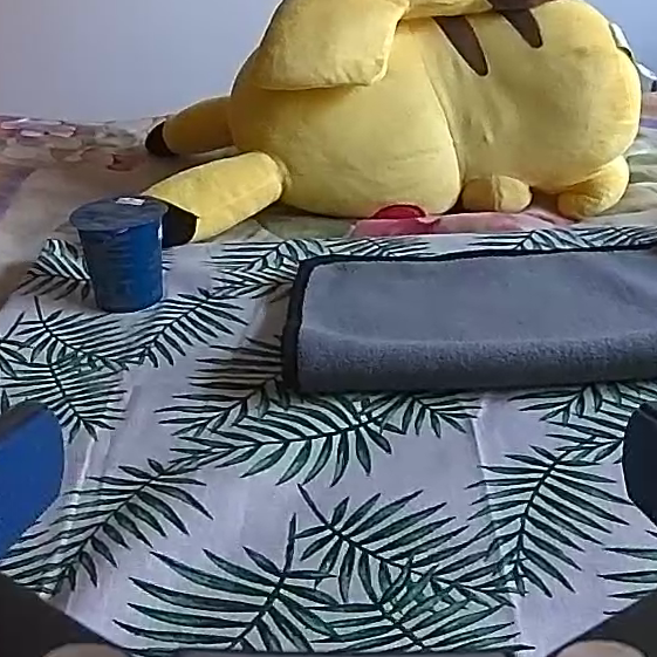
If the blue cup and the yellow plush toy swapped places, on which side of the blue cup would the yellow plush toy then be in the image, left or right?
Left.

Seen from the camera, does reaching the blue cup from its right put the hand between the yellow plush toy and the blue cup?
Yes.

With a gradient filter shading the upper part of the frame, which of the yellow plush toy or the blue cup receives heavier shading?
The yellow plush toy.

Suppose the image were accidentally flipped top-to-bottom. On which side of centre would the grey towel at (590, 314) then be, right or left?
Right.

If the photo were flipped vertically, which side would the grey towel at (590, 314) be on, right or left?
Right.

